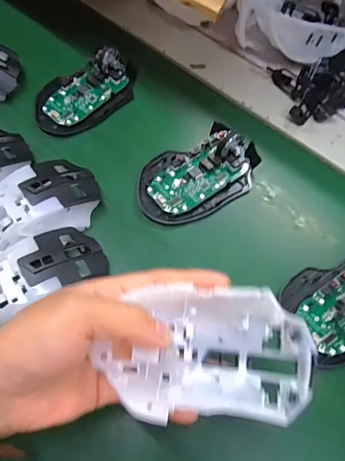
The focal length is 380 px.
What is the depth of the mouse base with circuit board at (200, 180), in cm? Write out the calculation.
Edges: (141, 211), (254, 144)
Real size ~ 11.5 cm
Size in the image = sqrt((254 - 141)**2 + (211 - 144)**2) = 131 px
Distance from the camera = focal length * real size / size in the image = 380 * 11.5 / 131 = 33.4 cm
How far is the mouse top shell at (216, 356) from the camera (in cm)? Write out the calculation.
Edges: (90, 356), (315, 359)
Real size ~ 12.1 cm
Size in the image = sqrt((315 - 90)**2 + (359 - 356)**2) = 225 px
Distance from the camera = focal length * real size / size in the image = 380 * 12.1 / 225 = 20.4 cm
